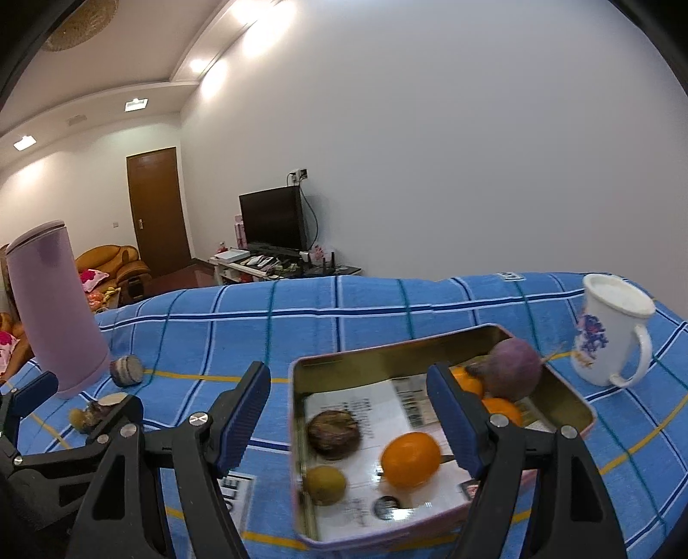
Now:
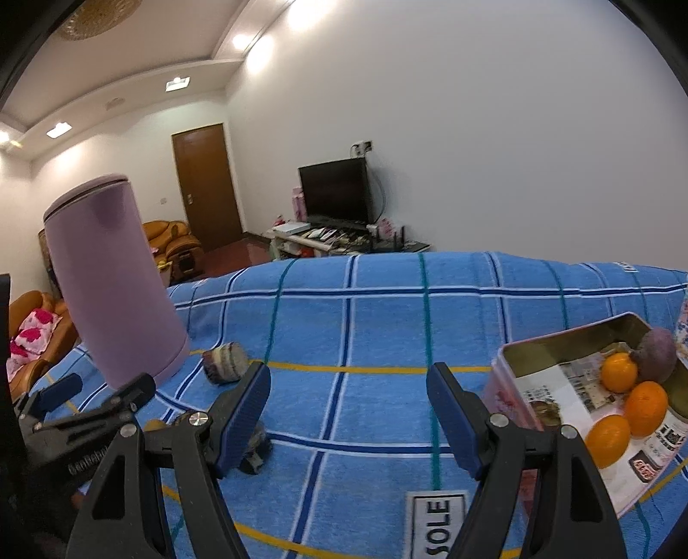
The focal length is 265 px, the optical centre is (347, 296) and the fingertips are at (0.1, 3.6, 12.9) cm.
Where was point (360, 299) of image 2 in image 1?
[220, 322]
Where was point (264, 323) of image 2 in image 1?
[156, 341]
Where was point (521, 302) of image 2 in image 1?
[359, 320]
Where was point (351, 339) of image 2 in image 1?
[211, 354]
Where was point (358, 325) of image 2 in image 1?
[217, 343]
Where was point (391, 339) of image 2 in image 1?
[239, 354]
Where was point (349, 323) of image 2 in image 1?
[211, 341]
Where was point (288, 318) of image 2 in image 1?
[172, 337]
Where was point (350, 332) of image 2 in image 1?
[211, 348]
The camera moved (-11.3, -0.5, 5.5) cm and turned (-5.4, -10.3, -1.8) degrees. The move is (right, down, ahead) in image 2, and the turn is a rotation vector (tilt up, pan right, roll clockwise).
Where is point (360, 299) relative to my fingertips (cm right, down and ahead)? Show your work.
Same point in image 1: (220, 322)
Lens distortion: too large to triangulate
Depth ≈ 26.6 cm
Right of the camera = (x - centre x) * depth / focal length = (360 - 347) * 26.6 / 265 = 1.3 cm
Down from the camera = (y - centre y) * depth / focal length = (299 - 296) * 26.6 / 265 = 0.3 cm
Offset = (right, down, depth) - fingertips = (1.3, 0.3, 26.6) - (0.1, 3.6, 12.9) = (1.2, -3.3, 13.7) cm
Between the fingers? no
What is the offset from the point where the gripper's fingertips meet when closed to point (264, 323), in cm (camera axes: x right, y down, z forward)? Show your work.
Same point in image 1: (156, 341)
Lens distortion: too large to triangulate
Depth ≈ 27.5 cm
Right of the camera ≈ -8.9 cm
Down from the camera ≈ 2.9 cm
Offset = (right, down, depth) - fingertips = (-8.9, 2.9, 27.5) - (0.1, 3.6, 12.9) = (-9.0, -0.7, 14.6) cm
Between the fingers? no
